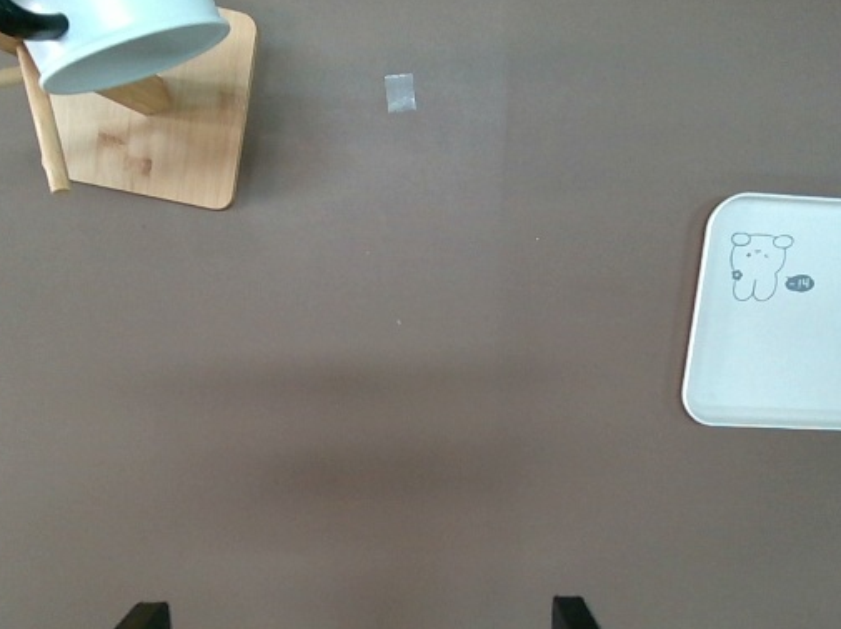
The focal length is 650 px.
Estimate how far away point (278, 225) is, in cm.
57.1
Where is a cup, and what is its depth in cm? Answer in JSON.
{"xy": [99, 25], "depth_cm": 27.1}
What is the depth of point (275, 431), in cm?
61.4
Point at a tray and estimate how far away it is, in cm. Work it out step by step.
Location: (813, 305)
Endpoints: (807, 429), (816, 199)
Span in pixels = √((816 − 807)² + (429 − 199)²) = 230 px
Actual span ≈ 22.1 cm
Distance = focal length × actual span / span in pixels = 650 × 22.1 / 230 = 62.5 cm
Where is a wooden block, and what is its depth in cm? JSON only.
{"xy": [177, 155], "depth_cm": 55.0}
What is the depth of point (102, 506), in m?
0.623
